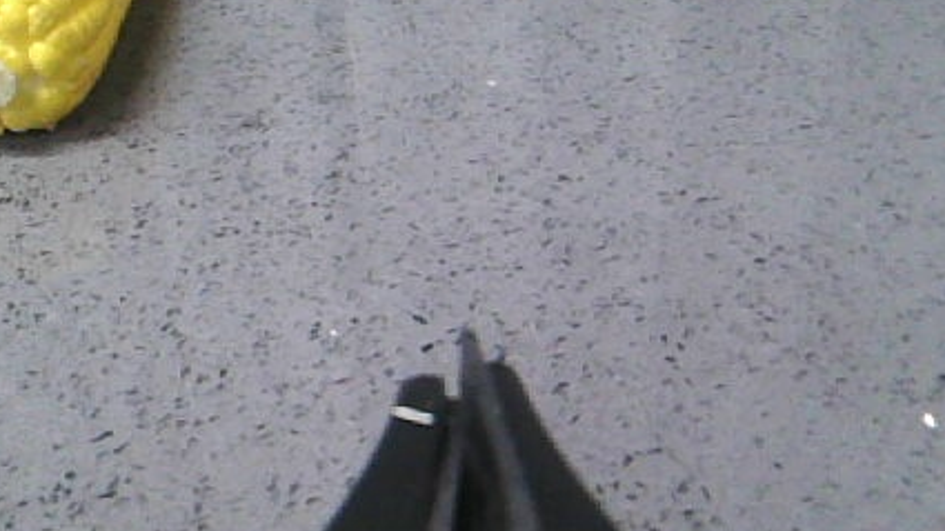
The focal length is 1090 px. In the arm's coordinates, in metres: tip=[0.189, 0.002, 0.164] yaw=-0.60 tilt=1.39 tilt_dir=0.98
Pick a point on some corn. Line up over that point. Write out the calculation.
Corn: at (10, 25)
Going straight down, the gripper lands: below the picture
Offset right in the picture ≈ -0.109 m
Offset up in the picture ≈ 0.163 m
Picture right, in the arm's axes = (cos(yaw), sin(yaw)) = (cos(-0.60), sin(-0.60)) = (0.825, -0.565)
Picture up, in the arm's axes = (-sin(yaw), cos(yaw)) = (0.565, 0.825)
Move = offset right · picture right + offset up · picture up = -0.109 · (0.825, -0.565) + 0.163 · (0.565, 0.825) = (0.002, 0.196) m
New position = tip + move = (0.189, 0.002) + (0.002, 0.196) = (0.191, 0.198) m
Distance to move = √(0.002² + 0.196²) = 0.196 m
Lined up already (within 0.02 m)? 0.196 ≥ 0.02, so no
